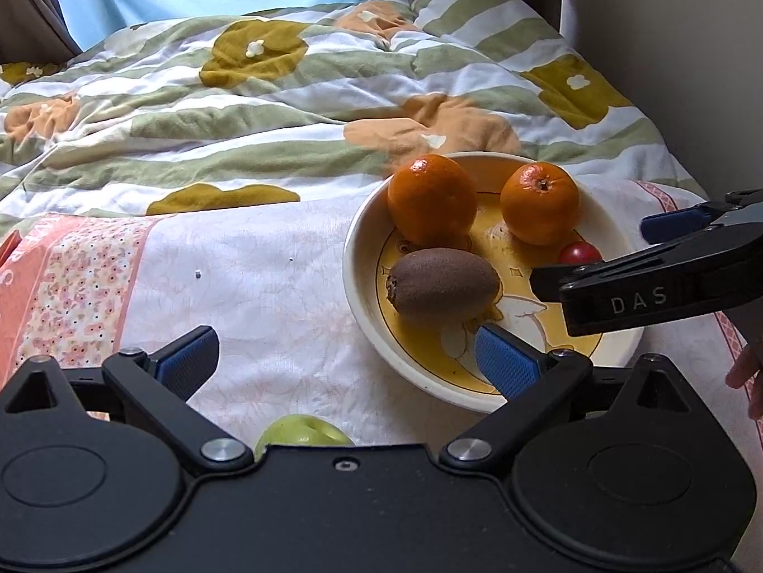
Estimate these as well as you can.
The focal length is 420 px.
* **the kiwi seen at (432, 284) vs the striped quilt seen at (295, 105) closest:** the kiwi
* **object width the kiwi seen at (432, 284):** 4.3 cm
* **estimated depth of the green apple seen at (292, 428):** 17.7 cm
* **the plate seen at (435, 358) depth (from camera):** 23.4 cm
